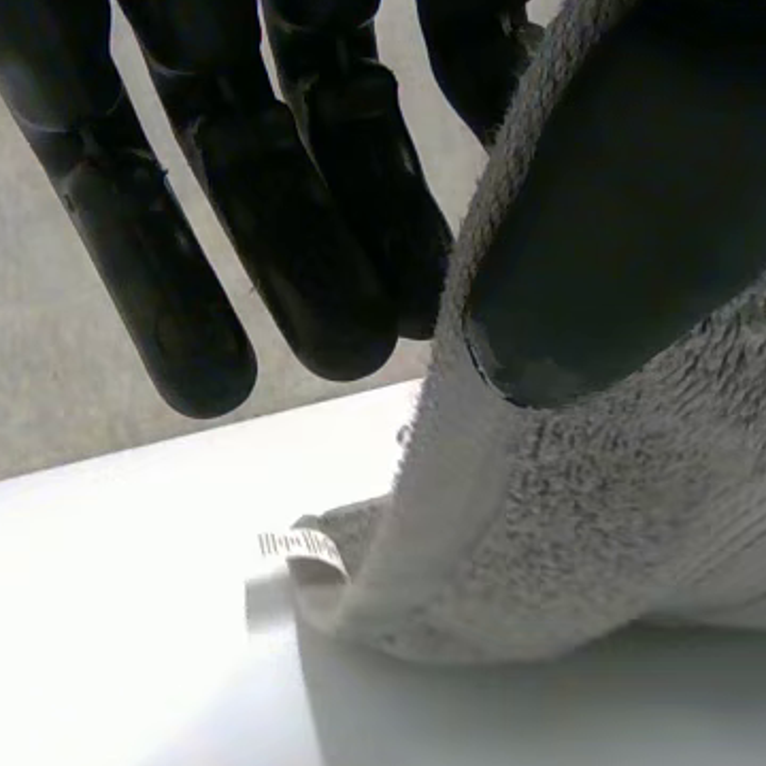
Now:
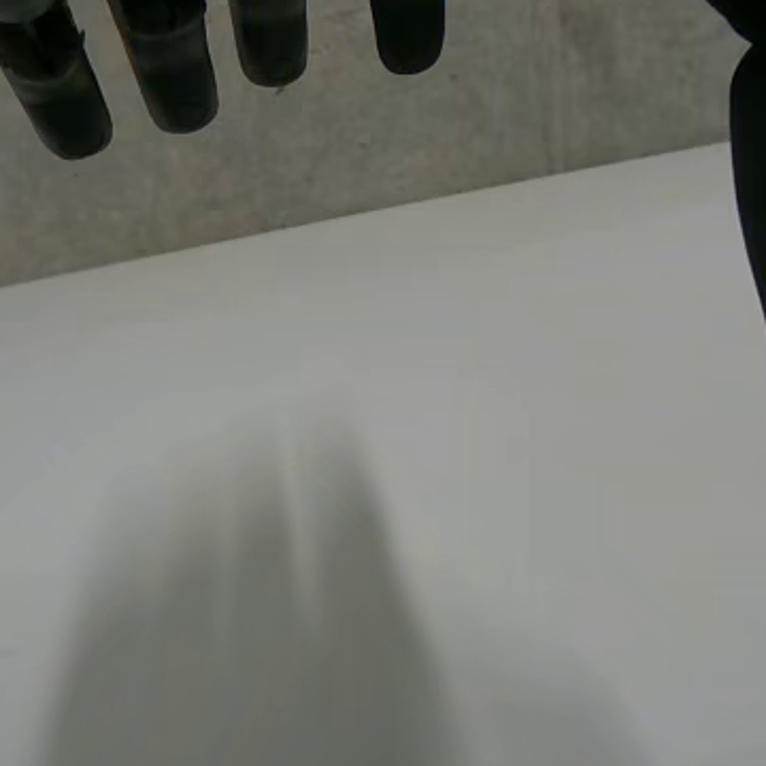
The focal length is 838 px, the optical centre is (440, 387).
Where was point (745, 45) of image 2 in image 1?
hidden
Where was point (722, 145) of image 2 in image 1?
hidden
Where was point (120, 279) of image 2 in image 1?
[96, 476]
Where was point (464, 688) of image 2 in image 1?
out of view
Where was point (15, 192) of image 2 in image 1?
out of view
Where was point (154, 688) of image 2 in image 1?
out of view
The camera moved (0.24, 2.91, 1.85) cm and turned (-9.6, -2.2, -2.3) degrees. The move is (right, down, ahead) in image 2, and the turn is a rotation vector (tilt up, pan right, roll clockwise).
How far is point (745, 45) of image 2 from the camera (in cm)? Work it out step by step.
Match in image 1: hidden, so can't triangulate
Estimated depth ≈ 67.7 cm
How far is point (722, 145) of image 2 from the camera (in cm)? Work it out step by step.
Match in image 1: hidden, so can't triangulate
Estimated depth ≈ 68.9 cm
